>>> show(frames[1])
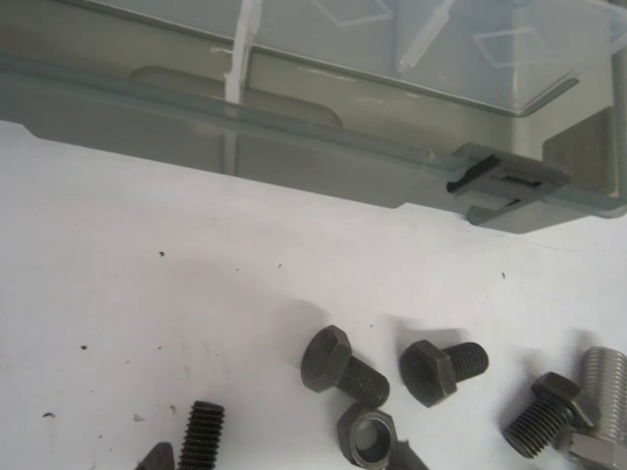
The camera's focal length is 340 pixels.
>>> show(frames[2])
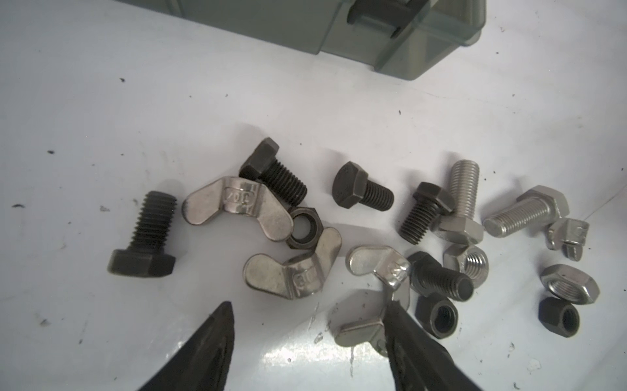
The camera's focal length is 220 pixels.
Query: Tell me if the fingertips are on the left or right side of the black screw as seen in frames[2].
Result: right
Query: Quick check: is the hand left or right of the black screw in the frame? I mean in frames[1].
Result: right
